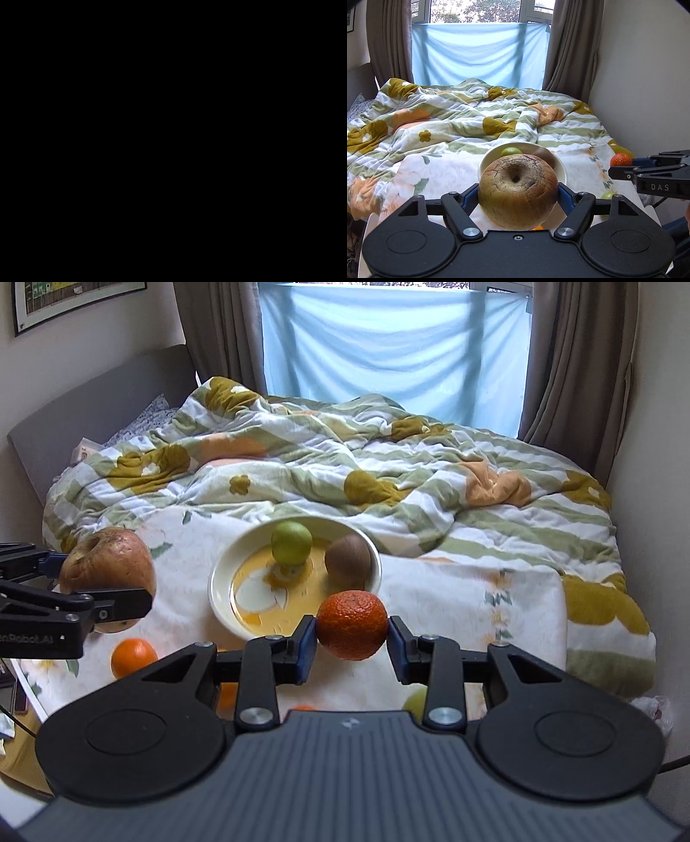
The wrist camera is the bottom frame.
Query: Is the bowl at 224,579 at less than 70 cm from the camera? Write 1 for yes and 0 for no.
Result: 1
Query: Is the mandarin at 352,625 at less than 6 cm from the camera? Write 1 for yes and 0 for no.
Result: 0
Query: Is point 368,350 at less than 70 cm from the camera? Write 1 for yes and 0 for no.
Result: 0
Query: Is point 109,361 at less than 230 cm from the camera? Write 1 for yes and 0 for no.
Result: 1
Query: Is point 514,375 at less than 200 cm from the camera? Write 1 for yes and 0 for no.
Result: 1
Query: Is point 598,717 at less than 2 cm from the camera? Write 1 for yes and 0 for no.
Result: 0
